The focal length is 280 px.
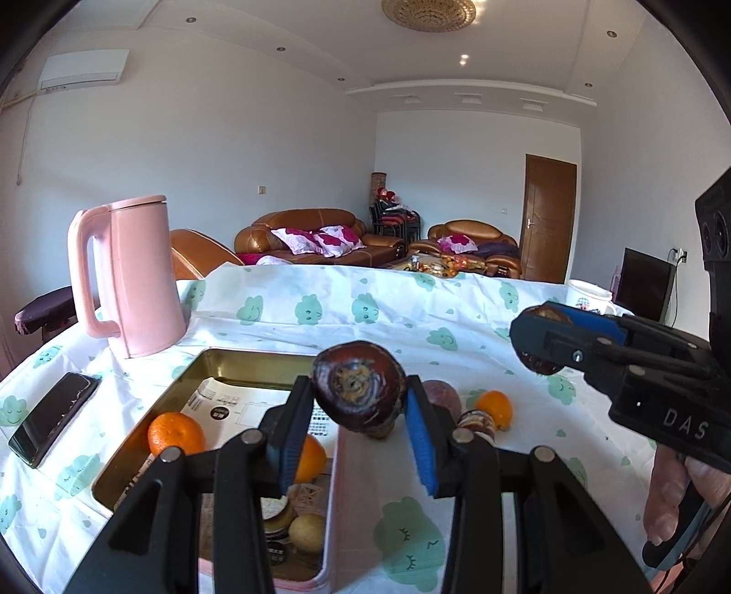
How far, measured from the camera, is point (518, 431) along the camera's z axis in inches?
8.52

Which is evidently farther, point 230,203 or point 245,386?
point 230,203

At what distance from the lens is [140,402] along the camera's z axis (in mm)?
215

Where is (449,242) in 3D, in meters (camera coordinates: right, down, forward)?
(1.203, -0.924, 3.458)

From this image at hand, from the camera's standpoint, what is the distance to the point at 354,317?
44.6cm

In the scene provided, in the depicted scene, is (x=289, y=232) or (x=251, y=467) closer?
(x=251, y=467)

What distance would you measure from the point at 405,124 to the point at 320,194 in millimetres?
2172

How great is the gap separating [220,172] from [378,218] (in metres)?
2.572

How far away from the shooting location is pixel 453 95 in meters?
2.967

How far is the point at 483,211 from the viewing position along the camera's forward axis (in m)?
3.847

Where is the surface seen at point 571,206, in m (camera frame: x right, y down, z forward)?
(3.284, -1.633, 3.122)

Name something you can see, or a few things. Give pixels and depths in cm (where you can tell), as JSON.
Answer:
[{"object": "dark phone", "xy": [53, 425]}, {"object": "gold tin tray", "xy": [256, 361], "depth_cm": 26.0}, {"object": "small yellowish fruit", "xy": [307, 533], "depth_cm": 11.5}, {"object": "orange", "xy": [176, 434], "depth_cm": 15.3}, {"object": "purplish round fruit", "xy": [441, 395], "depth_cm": 20.3}, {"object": "pink kettle", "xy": [137, 278], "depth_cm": 28.0}]

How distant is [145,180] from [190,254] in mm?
1316

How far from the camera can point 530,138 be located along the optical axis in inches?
121.44

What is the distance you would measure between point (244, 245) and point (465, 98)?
3.694 meters

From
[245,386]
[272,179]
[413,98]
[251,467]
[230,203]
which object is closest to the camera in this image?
[251,467]

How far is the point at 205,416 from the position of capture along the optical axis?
21.9 cm

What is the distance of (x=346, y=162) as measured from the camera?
378.4cm
